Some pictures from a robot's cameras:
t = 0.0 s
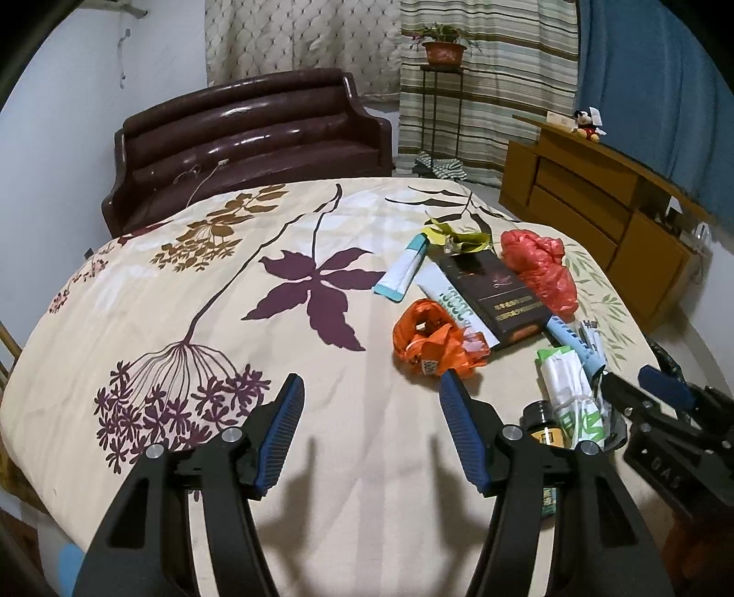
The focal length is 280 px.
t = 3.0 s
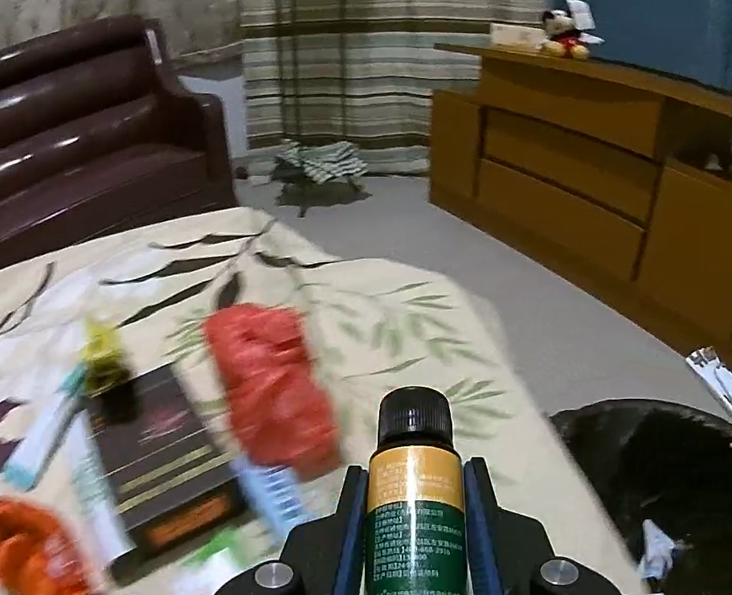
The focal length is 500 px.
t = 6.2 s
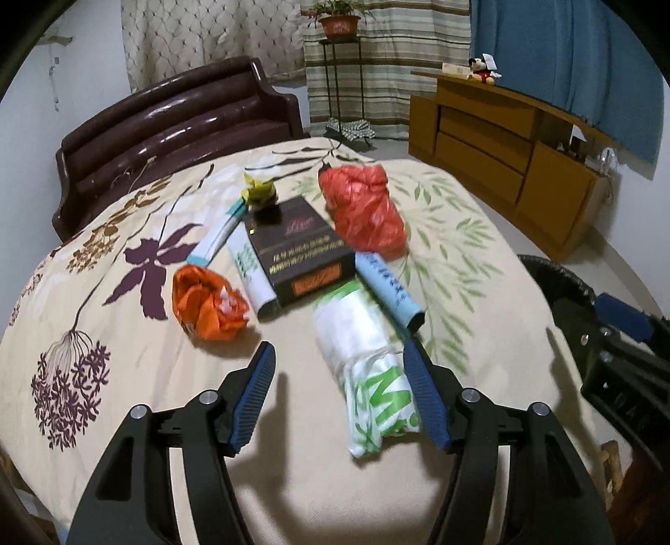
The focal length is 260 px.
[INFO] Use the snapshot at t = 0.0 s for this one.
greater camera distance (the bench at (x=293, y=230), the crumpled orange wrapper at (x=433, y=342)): the bench
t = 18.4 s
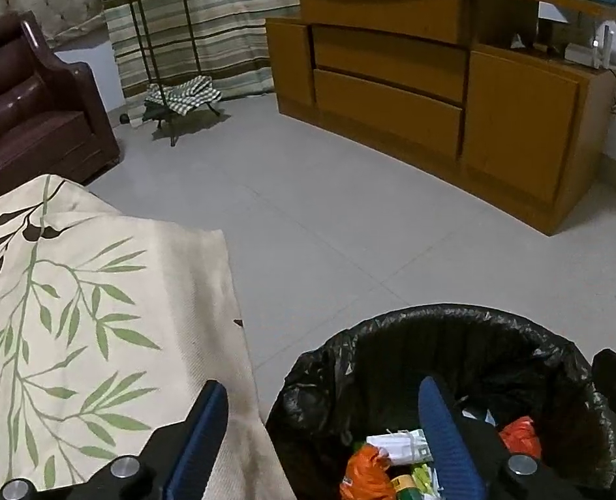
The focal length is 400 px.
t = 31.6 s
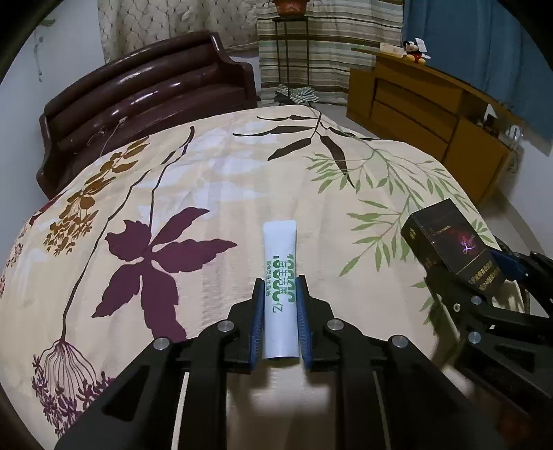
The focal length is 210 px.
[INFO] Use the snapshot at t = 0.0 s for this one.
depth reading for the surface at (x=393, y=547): 9.8 centimetres
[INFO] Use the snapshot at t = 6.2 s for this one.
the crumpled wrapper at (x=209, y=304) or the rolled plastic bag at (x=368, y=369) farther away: the crumpled wrapper
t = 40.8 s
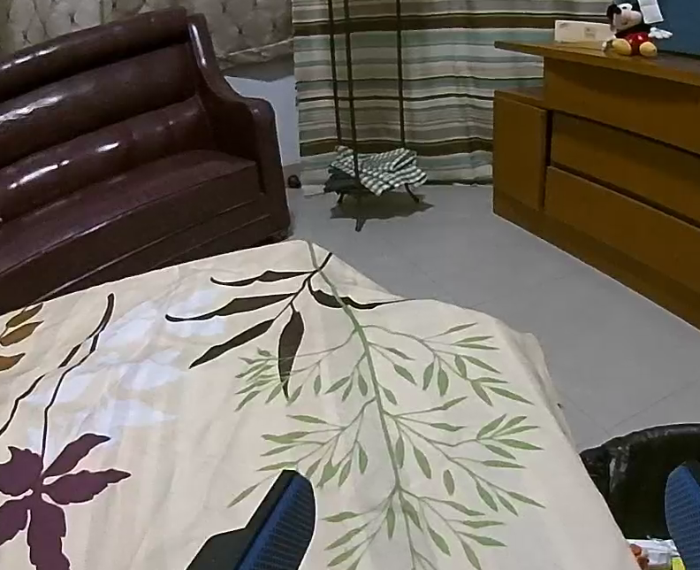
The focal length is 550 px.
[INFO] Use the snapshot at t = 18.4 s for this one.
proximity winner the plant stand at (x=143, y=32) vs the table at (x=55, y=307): the table
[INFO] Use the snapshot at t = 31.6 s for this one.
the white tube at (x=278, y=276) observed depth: 11.9 centimetres
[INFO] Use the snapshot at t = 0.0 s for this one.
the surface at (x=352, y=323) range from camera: 20.3 centimetres
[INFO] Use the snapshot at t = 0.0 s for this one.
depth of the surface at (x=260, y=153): 162.2 centimetres
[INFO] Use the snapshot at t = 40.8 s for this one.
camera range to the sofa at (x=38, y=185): 180.0 centimetres
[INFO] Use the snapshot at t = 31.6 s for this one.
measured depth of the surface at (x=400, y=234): 14.7 centimetres
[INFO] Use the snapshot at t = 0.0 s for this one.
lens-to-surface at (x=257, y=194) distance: 45.3 centimetres
